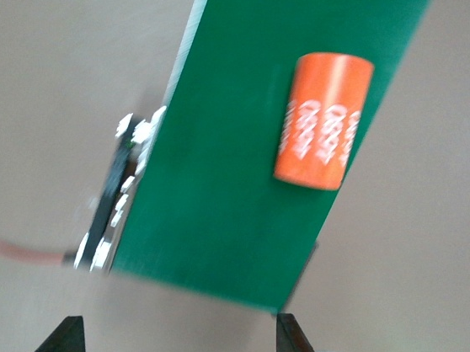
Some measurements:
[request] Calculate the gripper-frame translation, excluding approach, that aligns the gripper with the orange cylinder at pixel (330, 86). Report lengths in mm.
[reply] Just 91 mm to the right and 130 mm up.
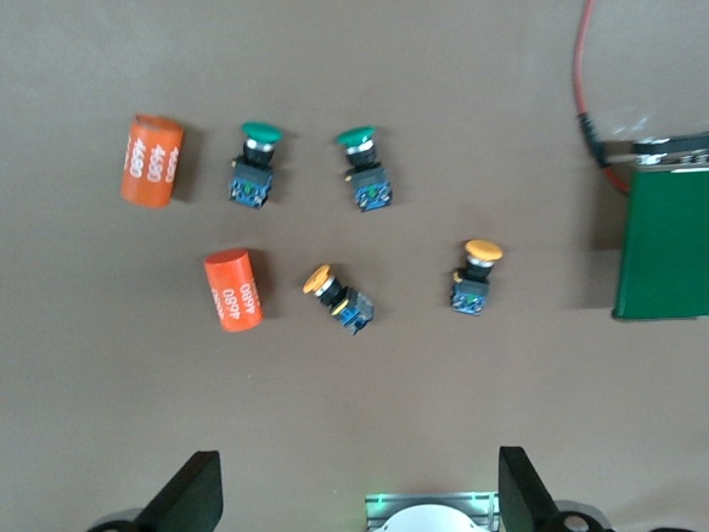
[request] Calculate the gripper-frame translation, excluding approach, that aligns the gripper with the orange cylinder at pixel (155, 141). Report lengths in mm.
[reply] Just 214 mm to the left and 169 mm up.
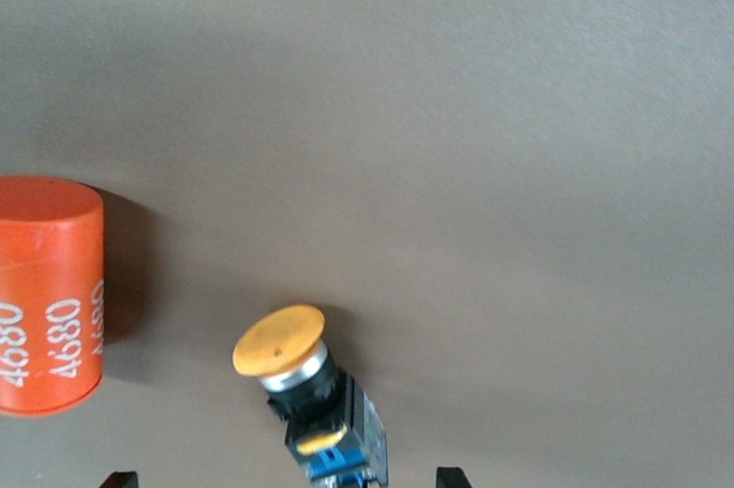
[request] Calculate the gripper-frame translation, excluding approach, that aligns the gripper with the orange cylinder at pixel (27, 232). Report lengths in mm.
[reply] Just 83 mm to the left and 81 mm up.
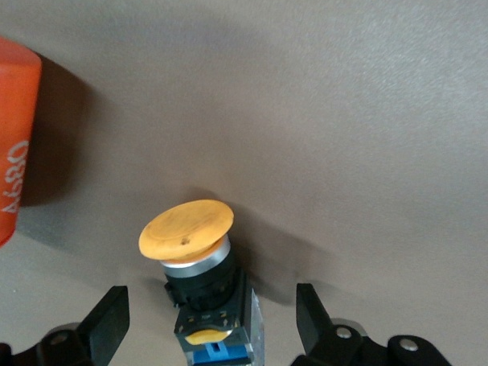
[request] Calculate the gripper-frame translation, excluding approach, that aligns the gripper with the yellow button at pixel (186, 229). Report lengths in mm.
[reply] Just 7 mm to the left and 45 mm up.
